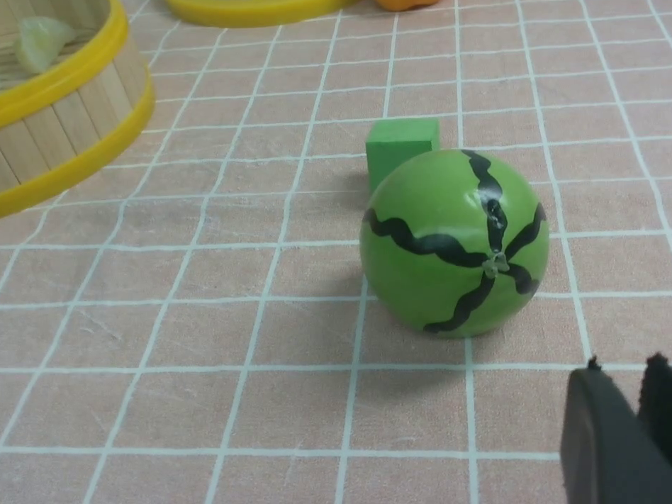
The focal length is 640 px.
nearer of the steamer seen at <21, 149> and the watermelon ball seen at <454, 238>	the watermelon ball
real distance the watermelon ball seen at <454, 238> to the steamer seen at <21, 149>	279 millimeters
